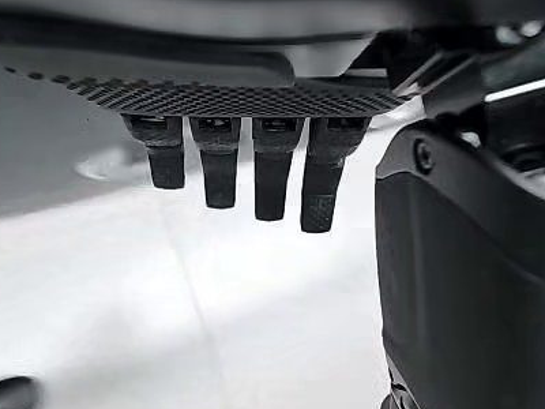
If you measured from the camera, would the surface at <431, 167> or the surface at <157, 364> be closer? the surface at <431, 167>
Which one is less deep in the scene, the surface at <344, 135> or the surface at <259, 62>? the surface at <259, 62>
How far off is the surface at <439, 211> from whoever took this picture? ~7.5 cm
